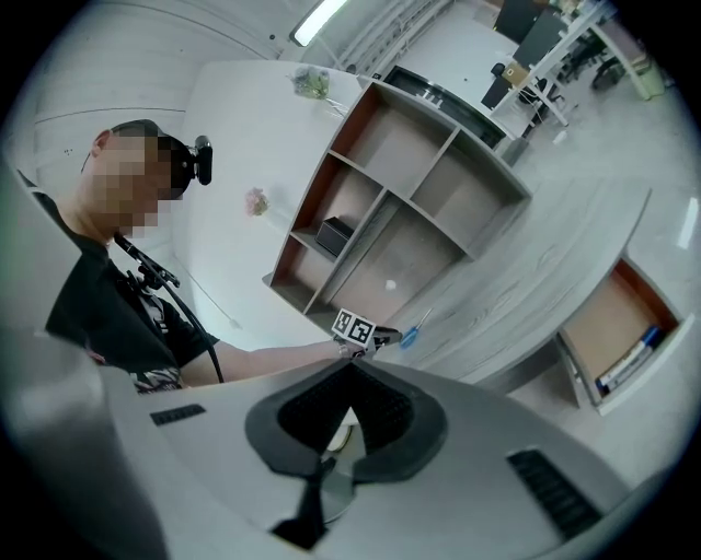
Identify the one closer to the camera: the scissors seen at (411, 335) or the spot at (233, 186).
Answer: scissors seen at (411, 335)
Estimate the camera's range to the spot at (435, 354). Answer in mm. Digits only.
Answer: 323
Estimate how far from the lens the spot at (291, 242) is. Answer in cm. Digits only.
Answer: 59.8
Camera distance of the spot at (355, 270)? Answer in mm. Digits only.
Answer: 666
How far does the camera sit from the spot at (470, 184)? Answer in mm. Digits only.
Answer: 410
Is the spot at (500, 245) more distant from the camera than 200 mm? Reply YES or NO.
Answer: YES.
